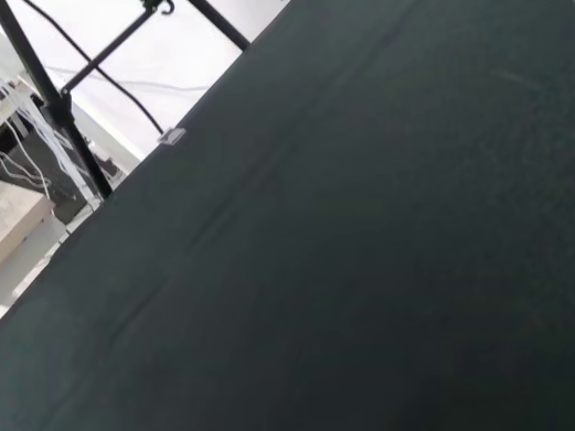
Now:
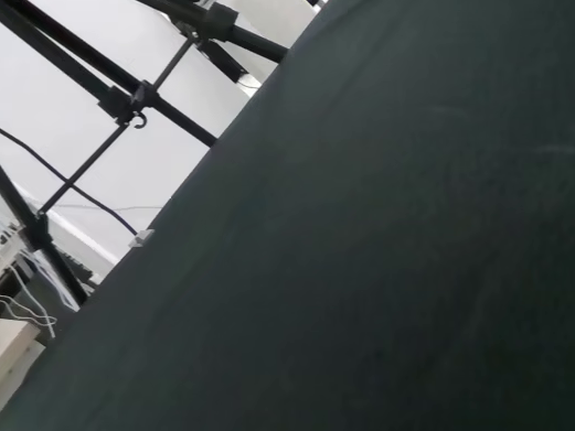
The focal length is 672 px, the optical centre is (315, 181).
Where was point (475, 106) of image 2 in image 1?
[550, 81]
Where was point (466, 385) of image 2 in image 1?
[536, 367]
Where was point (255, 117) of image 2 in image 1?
[294, 28]
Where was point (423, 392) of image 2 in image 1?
[491, 365]
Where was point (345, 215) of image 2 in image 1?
[405, 166]
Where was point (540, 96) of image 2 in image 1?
out of view
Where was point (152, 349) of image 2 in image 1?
[197, 258]
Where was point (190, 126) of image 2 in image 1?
[212, 14]
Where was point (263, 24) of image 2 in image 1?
out of view
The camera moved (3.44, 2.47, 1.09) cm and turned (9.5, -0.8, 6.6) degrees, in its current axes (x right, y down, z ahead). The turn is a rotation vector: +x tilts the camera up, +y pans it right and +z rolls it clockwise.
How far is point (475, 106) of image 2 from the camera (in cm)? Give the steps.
In image 1: (550, 81)
Lens distortion: small
Without the rotation = (550, 81) rotated by (-9.5, 0.8, -6.6) degrees = (551, 166)
Shift in x = 551 - 475 = 76 px
Pixels from centre = 551 - 315 = 236 px
Depth = (focal length * move right - pixels from centre * move ahead) / shift = (672 * 3.44 - 236 * 1.09) / 76 = (2311.68 - 257.24) / 76 = 2054.44 / 76 = 27.0 cm
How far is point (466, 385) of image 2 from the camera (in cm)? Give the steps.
In image 1: (536, 367)
Lens distortion: small
Without the rotation = (536, 367) rotated by (-9.5, 0.8, -6.6) degrees = (588, 465)
Shift in x = 588 - 466 = 122 px
Pixels from centre = 588 - 315 = 273 px
Depth = (focal length * move right - pixels from centre * move ahead) / shift = (672 * 3.44 - 273 * 1.09) / 122 = (2311.68 - 297.57) / 122 = 2014.11 / 122 = 16.5 cm
